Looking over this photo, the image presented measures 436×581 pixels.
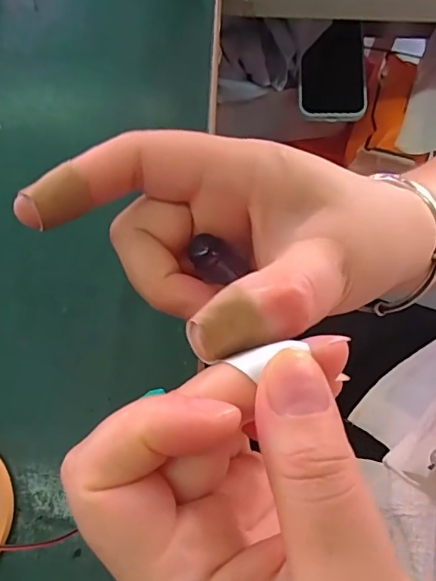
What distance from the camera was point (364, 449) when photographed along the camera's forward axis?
13.38 inches

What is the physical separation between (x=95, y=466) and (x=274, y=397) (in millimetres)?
46

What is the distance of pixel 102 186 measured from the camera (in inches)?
6.51

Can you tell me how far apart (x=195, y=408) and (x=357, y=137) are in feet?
1.93

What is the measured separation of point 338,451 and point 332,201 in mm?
91

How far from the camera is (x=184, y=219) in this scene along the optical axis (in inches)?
7.22

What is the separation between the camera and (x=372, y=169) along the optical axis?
2.006 feet

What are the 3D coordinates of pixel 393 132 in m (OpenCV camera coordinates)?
(0.203, -0.176, 0.602)

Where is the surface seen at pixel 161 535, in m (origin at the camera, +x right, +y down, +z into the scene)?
(-0.013, 0.058, 0.107)

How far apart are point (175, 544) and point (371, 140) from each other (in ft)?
1.90

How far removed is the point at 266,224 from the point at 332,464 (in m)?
0.09

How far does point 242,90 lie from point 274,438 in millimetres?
539

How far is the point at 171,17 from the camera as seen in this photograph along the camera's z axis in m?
0.40

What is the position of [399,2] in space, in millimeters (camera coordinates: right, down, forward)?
(148, -232, 443)

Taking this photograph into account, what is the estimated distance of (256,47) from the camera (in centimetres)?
55.4

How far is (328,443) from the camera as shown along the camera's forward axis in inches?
4.35

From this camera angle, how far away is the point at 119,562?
10.6cm

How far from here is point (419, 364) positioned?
0.37 m
